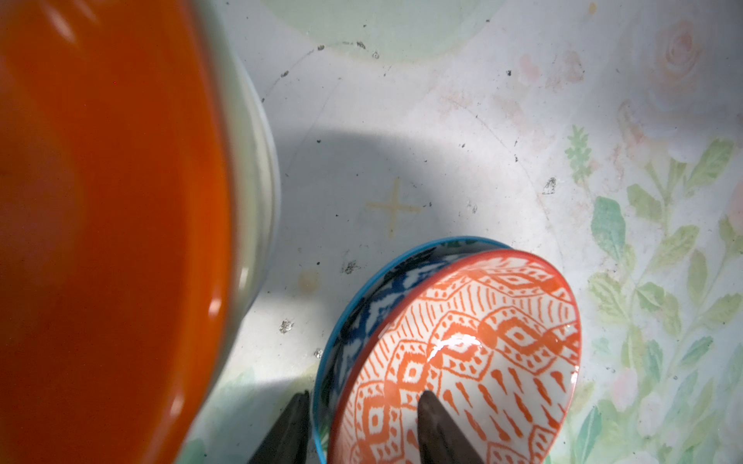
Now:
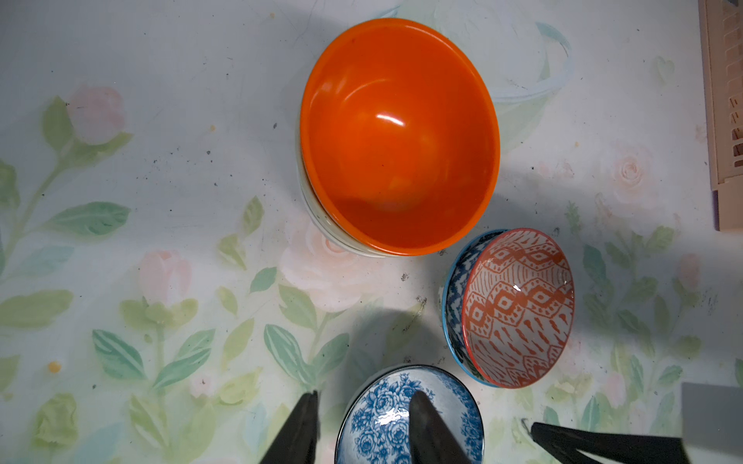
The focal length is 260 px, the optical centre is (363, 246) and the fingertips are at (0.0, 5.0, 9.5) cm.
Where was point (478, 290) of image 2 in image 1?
[411, 333]
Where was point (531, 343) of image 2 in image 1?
[502, 416]
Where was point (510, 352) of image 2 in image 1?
[469, 431]
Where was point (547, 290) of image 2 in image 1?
[531, 328]
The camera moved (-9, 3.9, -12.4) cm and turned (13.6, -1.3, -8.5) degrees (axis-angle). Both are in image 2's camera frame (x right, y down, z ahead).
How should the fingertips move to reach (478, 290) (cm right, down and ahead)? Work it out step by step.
Match in image 1: (411, 333)
Lens distortion: small
Corrected for the turn = (411, 333) rotated by (-13.6, 1.3, 8.5) degrees = (403, 417)
Disparity in y = 417 − 290 = 127 px
Pixels from centre = 417 − 246 = 171 px
Depth = (focal length × move down − pixels from centre × move ahead) / disparity = (260 × 3.9 − 171 × (-12.4)) / 127 = (1014 − (-2120.4)) / 127 = 3134.4 / 127 = 24.7 cm
Right of the camera ≈ 10.8 cm
Down from the camera ≈ 3.9 cm
Offset = (right, down, depth) − fingertips = (10.8, 3.9, 24.7) − (0.0, 5.0, 9.5) = (10.8, -1.1, 15.2) cm
Would the fingertips close on that exact spot? no
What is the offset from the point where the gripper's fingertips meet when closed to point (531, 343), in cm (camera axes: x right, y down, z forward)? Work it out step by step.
Match in image 1: (502, 416)
Lens distortion: small
Corrected for the turn = (502, 416) rotated by (-13.6, 1.3, 8.5) degrees = (505, 553)
Disparity in y = 553 − 343 = 210 px
Pixels from centre = 553 − 246 = 307 px
Depth = (focal length × move down − pixels from centre × move ahead) / disparity = (260 × 3.9 − 307 × (-12.4)) / 210 = (1014 − (-3806.8)) / 210 = 4820.8 / 210 = 23.0 cm
Right of the camera ≈ 14.8 cm
Down from the camera ≈ 8.0 cm
Offset = (right, down, depth) − fingertips = (14.8, 8.0, 23.0) − (0.0, 5.0, 9.5) = (14.8, 3.0, 13.5) cm
Would the fingertips close on that exact spot? no
